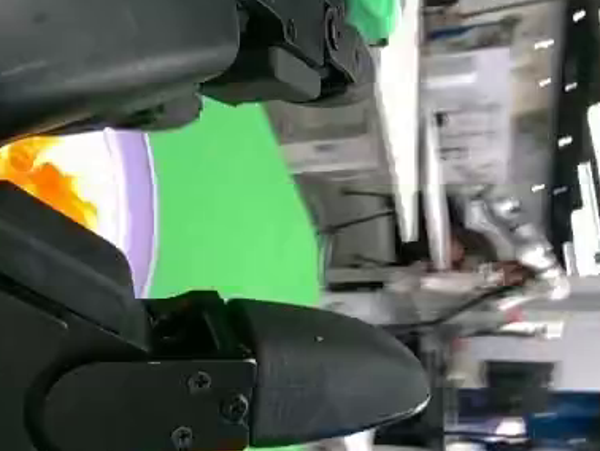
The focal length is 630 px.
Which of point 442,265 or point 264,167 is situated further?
point 442,265

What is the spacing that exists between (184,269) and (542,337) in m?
3.493

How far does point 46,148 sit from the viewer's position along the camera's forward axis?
30.8 centimetres

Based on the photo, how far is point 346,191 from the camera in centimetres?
429.5

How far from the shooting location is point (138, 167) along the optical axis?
36.8 centimetres

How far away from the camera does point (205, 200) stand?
50.5 centimetres

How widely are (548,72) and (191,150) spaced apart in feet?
21.016

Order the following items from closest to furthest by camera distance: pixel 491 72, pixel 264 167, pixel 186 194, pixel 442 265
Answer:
pixel 186 194, pixel 264 167, pixel 442 265, pixel 491 72

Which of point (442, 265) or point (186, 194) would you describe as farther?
point (442, 265)

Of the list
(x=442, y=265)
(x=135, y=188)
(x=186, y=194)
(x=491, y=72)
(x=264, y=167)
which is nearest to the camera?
(x=135, y=188)

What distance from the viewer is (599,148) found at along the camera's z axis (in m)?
5.365

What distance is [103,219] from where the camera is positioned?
353 millimetres

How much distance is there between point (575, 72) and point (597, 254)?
2023mm

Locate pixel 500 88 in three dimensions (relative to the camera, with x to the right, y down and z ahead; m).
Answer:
(1.967, -1.359, 6.359)

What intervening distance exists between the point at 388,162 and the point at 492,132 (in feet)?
17.496

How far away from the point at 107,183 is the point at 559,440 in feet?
15.566

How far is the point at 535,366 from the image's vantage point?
3.599 m

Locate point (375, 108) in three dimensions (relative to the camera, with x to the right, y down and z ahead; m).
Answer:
(0.167, -0.265, 1.442)

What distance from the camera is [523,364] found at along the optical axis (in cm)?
364.3

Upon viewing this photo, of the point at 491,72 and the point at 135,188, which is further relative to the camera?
the point at 491,72

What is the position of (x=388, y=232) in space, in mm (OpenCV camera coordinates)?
(545, 47, 4003)

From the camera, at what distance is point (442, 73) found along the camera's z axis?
652.9 centimetres

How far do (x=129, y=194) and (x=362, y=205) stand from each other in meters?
3.926
